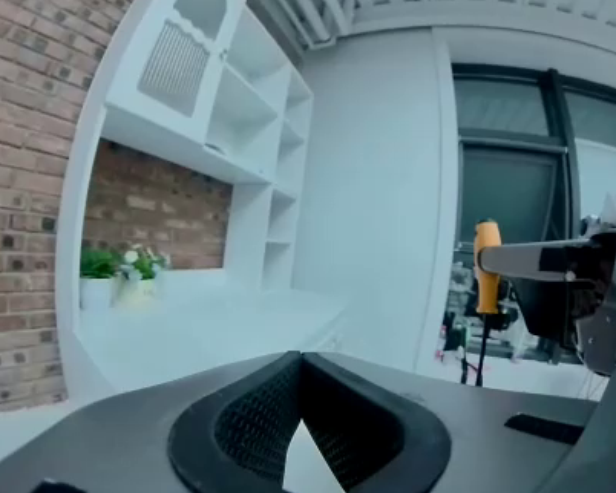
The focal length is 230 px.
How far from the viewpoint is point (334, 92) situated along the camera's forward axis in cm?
149.7

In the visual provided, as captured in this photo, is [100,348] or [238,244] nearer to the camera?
[100,348]

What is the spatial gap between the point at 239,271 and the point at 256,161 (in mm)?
520

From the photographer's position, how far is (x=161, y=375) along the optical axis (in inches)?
12.92

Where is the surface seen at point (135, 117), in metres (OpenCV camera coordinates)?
(-0.408, -0.308, 0.424)

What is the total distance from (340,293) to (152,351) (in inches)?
45.09

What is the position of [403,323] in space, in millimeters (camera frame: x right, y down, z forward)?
(561, 453, 1280)

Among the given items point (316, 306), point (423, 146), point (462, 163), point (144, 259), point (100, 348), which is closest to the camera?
point (100, 348)

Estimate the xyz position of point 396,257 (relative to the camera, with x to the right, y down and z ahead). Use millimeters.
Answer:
(514, 68, 1314)

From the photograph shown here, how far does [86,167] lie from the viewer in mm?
352

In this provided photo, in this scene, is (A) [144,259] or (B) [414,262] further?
(B) [414,262]

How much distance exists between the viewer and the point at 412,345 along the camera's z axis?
4.120 feet

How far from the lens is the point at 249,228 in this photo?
3.394 feet

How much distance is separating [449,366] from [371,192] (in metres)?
1.152

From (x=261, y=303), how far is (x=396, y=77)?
1670mm

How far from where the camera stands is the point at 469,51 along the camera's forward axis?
123.9 centimetres

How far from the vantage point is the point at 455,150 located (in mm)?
1207

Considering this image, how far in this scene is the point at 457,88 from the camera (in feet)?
4.691

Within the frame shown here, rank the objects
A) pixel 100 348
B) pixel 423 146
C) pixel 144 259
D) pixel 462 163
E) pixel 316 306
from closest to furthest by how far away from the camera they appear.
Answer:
1. pixel 100 348
2. pixel 144 259
3. pixel 316 306
4. pixel 423 146
5. pixel 462 163

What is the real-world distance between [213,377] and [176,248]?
0.999m

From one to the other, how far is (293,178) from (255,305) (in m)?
0.737

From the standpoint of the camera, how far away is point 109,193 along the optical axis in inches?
24.62

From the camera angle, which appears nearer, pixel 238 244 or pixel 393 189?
pixel 238 244
